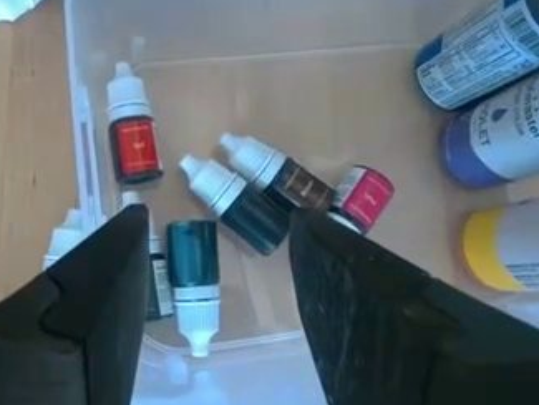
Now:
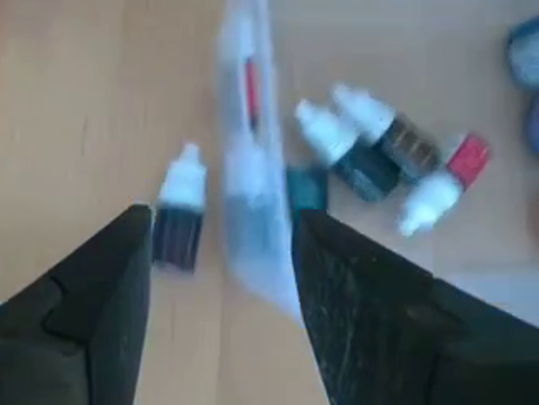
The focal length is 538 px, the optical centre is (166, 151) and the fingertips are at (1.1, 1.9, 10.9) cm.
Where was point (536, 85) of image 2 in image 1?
[448, 107]
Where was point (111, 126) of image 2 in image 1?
out of view
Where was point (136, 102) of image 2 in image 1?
[20, 171]
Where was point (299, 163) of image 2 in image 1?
[192, 215]
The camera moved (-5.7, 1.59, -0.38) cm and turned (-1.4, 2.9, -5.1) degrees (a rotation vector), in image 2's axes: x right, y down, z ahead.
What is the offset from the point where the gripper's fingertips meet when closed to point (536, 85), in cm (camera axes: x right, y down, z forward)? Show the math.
In image 1: (448, 107)
Lens distortion: small
Corrected for the turn = (448, 107) rotated by (1.4, -2.9, 5.1) degrees = (418, 119)
Disparity in x = 418 - 536 = -118 px
Pixels from centre = 418 - 166 = 252 px
Depth = (focal length × move right - pixels from centre × move ahead) / disparity = (538 × (-5.7) - 252 × (-0.38)) / (-118) = (-3066.6 - (-95.76)) / (-118) = -2970.84 / (-118) = 25.2 cm
Right of the camera ≈ 17.5 cm
Down from the camera ≈ -3.1 cm
From the fingertips = (right, down, depth) - fingertips = (17.5, -3.1, 25.2) - (1.1, 1.9, 10.9) = (16.4, -5.0, 14.3) cm
Between the fingers? no
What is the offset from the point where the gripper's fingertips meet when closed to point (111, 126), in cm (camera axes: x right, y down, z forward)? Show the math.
In image 1: out of view, so can't triangulate
Depth by eye ≈ 21.5 cm
Right of the camera = (x - centre x) × depth / focal length = (111 - 166) × 21.5 / 538 = -2.2 cm
Down from the camera = (y - centre y) × depth / focal length = (126 - 151) × 21.5 / 538 = -1.0 cm
From the fingertips = (right, down, depth) - fingertips = (-2.2, -1.0, 21.5) - (1.1, 1.9, 10.9) = (-3.3, -2.9, 10.6) cm
Between the fingers? no
